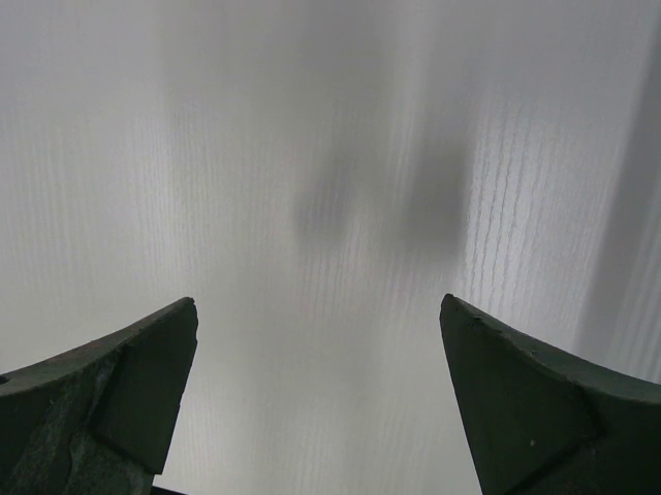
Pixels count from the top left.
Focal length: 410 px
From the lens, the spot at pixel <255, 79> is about 19.7 centimeters away.
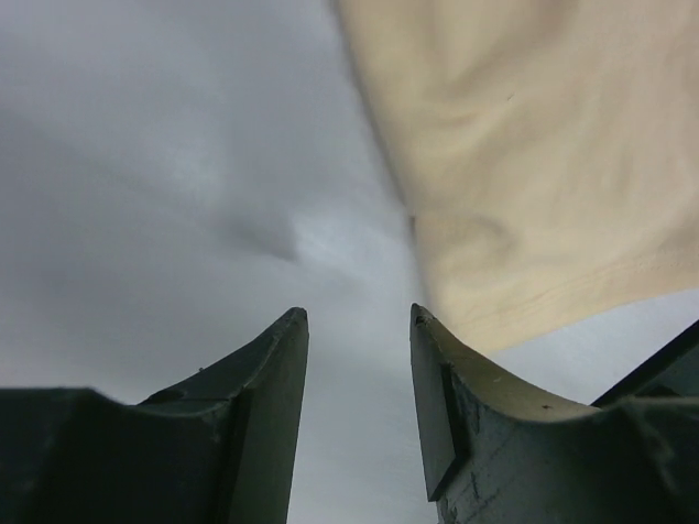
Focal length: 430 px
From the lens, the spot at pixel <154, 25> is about 12.1 centimeters away.
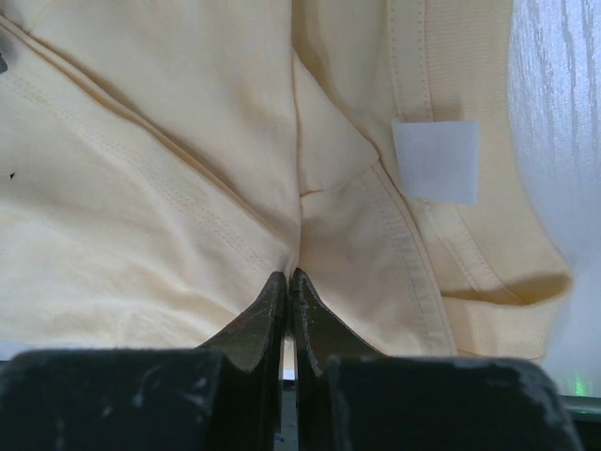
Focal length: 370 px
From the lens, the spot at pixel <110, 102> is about 14.0 centimeters away.
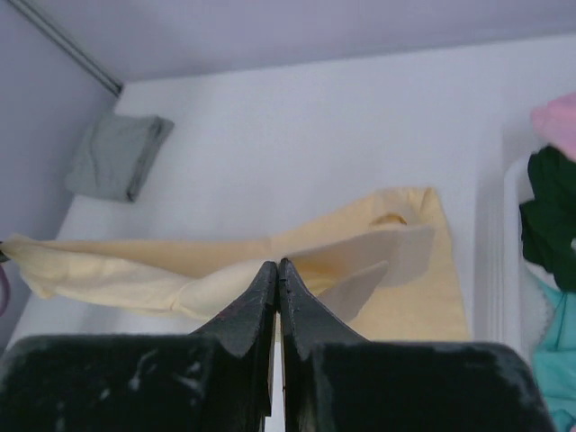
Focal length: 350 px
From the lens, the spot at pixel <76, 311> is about 70.5 centimeters away.
